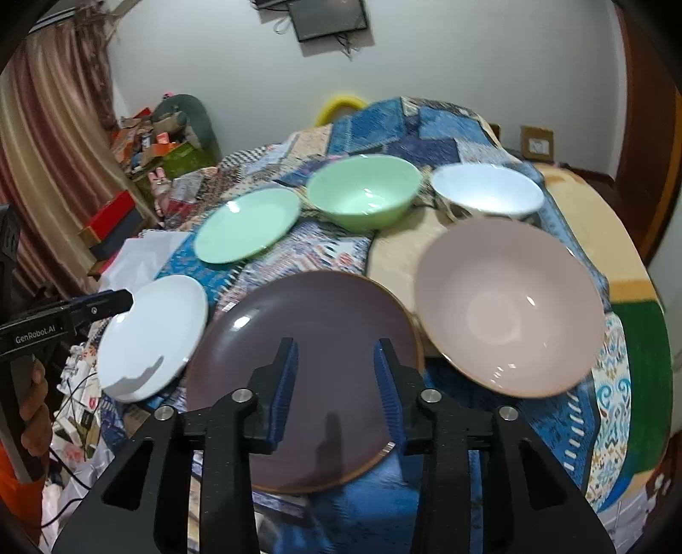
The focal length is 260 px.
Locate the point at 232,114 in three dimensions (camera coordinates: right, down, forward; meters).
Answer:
(-0.675, -1.132, 1.408)

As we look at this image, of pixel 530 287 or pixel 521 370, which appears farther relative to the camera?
pixel 530 287

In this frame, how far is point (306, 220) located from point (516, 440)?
0.347m

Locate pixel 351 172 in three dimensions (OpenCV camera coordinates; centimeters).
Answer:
(2.6, -16.0, 35.8)

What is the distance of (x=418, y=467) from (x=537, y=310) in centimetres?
16.0

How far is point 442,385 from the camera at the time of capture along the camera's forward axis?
0.545 feet

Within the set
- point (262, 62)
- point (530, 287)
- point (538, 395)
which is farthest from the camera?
point (262, 62)

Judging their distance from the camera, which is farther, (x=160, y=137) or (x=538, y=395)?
(x=160, y=137)

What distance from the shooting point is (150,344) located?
27.3 centimetres

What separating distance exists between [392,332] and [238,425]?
0.483 ft

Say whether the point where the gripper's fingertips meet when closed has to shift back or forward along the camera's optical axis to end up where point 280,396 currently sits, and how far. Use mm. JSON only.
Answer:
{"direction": "back", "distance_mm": 49}

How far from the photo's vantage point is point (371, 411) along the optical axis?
0.517 ft

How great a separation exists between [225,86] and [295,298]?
69.57 inches

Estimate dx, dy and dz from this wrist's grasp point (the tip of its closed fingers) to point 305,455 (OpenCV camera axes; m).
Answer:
(-0.019, 0.076, 0.016)

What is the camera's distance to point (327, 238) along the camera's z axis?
311mm

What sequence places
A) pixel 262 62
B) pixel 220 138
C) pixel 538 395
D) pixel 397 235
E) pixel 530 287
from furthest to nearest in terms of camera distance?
1. pixel 220 138
2. pixel 262 62
3. pixel 397 235
4. pixel 530 287
5. pixel 538 395

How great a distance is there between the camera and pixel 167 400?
0.667ft

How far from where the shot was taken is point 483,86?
1031 millimetres

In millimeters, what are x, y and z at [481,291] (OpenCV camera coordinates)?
(133, 7, 210)

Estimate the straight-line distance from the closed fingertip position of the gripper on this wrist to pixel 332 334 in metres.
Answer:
0.085

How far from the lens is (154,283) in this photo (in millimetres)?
333

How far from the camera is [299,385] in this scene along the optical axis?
191 mm

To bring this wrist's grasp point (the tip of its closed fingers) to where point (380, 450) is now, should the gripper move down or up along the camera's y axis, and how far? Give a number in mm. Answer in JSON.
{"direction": "down", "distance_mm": 62}

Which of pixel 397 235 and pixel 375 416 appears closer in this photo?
pixel 375 416

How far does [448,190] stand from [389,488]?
1.069ft

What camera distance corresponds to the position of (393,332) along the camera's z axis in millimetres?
191

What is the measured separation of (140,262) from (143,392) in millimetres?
657
